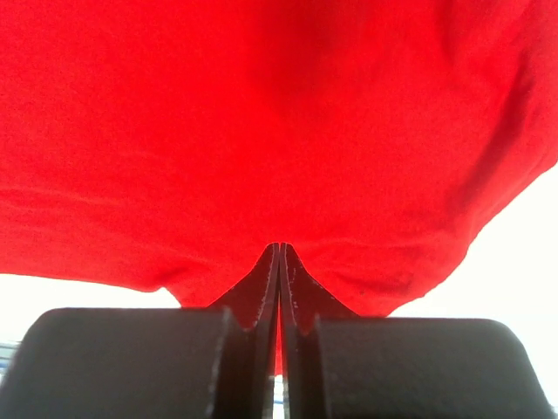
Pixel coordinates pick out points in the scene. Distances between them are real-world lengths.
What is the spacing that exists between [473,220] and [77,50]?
240 millimetres

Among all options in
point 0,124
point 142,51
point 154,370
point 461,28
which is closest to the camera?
point 154,370

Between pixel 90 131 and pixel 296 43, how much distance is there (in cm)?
13.1

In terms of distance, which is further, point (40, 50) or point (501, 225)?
point (501, 225)

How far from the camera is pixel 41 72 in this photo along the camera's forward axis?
0.594 ft

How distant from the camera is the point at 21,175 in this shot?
0.740ft

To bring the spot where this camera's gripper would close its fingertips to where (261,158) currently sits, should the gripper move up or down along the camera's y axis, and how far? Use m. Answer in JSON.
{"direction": "up", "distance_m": 0.050}

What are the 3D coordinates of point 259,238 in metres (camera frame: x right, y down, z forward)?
(-0.014, 0.017, 0.237)

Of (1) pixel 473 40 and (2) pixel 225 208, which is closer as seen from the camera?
(1) pixel 473 40

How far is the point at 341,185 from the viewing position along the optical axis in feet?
0.66

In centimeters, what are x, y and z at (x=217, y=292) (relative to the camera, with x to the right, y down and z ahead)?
(-5.2, 6.5, 28.3)

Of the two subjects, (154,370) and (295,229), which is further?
(295,229)

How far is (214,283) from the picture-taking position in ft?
0.90

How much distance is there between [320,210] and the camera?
21.5cm

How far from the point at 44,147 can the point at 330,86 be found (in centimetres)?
17.9

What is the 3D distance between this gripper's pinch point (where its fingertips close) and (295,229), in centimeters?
7.9

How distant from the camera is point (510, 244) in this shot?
8.60 inches

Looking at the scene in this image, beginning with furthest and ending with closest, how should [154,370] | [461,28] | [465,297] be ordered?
[465,297]
[461,28]
[154,370]

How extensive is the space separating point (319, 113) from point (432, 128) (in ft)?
0.19

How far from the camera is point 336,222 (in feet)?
0.71

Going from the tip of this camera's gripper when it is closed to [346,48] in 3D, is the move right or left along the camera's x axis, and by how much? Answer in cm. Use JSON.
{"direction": "right", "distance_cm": 3.2}

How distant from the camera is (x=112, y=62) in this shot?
6.84 inches

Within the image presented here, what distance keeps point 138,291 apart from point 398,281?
0.721 ft

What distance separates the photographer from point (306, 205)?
214mm

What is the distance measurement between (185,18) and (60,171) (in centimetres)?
13.4

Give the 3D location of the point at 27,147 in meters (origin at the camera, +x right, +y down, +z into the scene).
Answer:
(-0.158, -0.042, 0.211)

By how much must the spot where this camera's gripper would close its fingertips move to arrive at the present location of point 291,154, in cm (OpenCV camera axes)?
(0.8, -5.1, 4.5)
